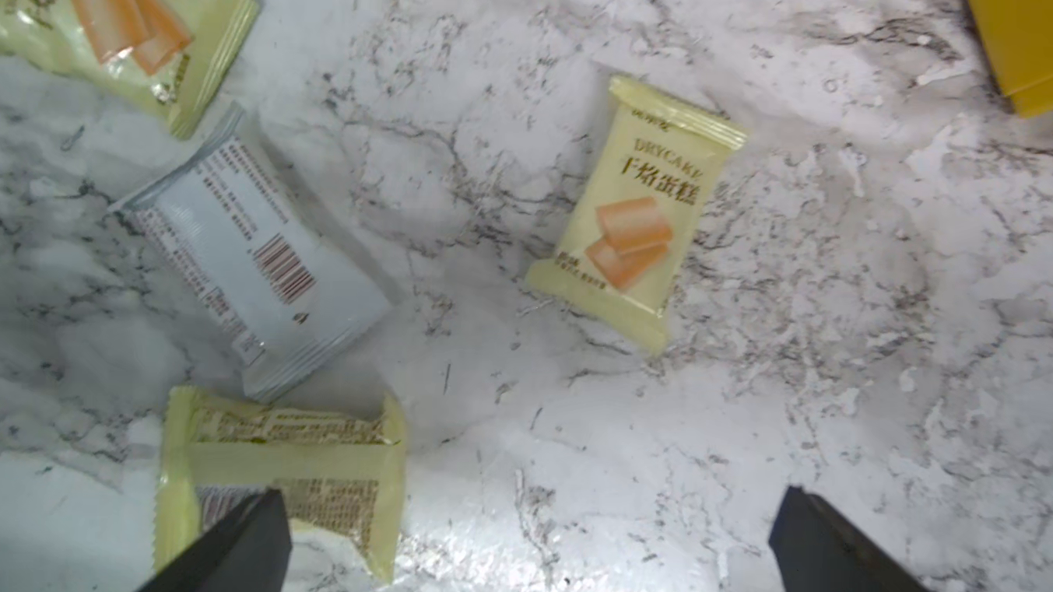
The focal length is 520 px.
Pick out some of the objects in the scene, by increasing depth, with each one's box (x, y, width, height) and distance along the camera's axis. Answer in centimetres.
- yellow snack packet: [155, 386, 252, 197], 15.8 cm
- white snack packet: [111, 105, 280, 297], 17.3 cm
- yellow snack packet: [527, 75, 220, 280], 18.3 cm

